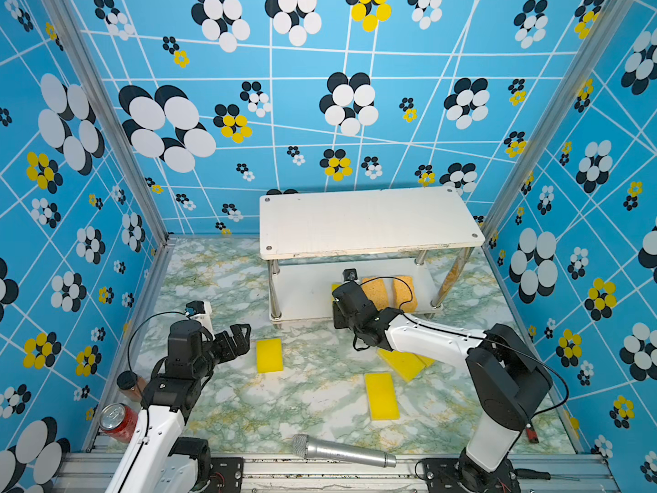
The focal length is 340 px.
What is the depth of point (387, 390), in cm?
87.7
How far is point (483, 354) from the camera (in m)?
0.48
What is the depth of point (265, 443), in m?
0.80
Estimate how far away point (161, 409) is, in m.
0.54
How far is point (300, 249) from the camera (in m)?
0.72
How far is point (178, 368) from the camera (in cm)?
60.6
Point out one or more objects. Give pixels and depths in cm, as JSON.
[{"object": "silver microphone", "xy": [305, 447], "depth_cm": 75.2}, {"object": "yellow sponge", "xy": [380, 387], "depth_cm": 89.5}]
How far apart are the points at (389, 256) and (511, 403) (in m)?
0.74
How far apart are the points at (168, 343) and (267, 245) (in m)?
0.28
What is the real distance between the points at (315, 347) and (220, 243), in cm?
52.5
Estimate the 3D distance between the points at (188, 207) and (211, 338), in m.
0.61
